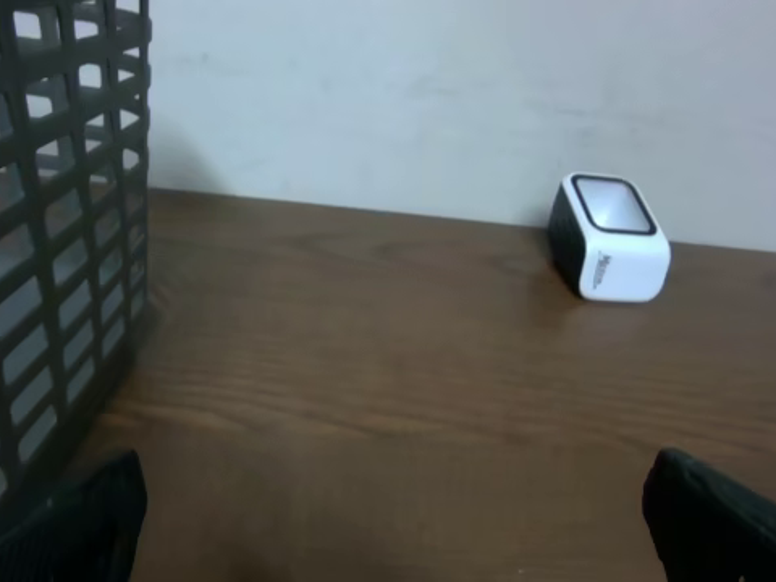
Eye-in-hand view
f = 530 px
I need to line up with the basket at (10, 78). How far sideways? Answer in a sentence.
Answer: Centering the tool tip on the basket at (10, 78) calls for a sideways translation of 12.3 cm to the left.
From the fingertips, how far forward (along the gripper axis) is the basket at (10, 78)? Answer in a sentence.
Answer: Ignoring sideways offset, the basket at (10, 78) is ahead of the fingertips along the tool axis by 10.9 cm.
